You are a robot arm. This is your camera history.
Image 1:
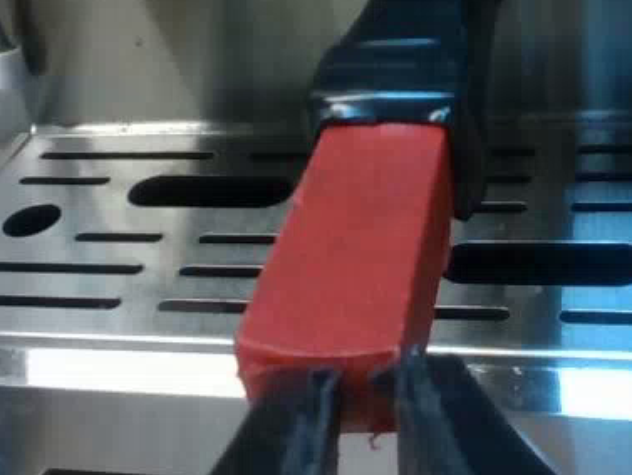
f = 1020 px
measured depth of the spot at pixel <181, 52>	34.3 cm
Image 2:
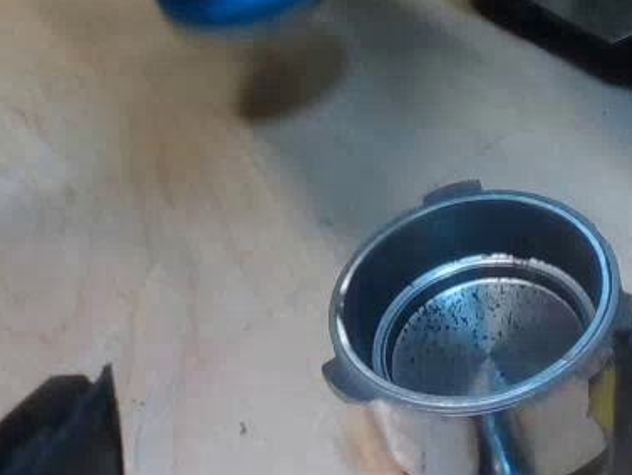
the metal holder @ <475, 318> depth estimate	22.4 cm
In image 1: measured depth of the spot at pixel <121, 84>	35.5 cm
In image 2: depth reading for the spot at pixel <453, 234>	22.9 cm
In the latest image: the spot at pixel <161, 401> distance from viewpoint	24.7 cm
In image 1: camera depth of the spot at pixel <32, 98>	36.6 cm
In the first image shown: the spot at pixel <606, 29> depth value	30.6 cm
